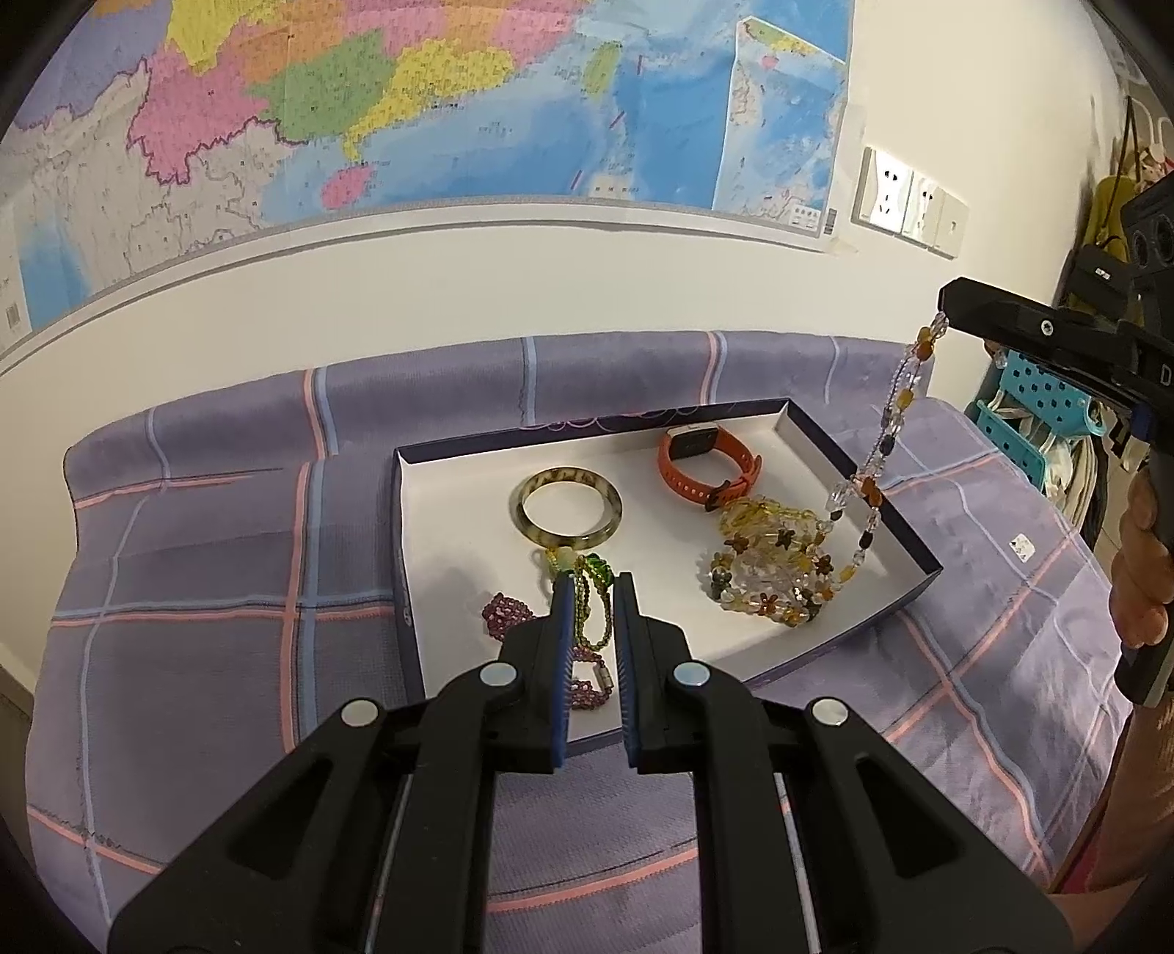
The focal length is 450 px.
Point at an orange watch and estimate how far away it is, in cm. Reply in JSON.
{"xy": [695, 439], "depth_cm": 30.5}
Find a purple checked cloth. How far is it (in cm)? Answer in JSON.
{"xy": [226, 607], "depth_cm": 17.8}
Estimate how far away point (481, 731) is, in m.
0.064
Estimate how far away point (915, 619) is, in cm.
22.1
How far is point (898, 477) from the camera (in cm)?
32.2
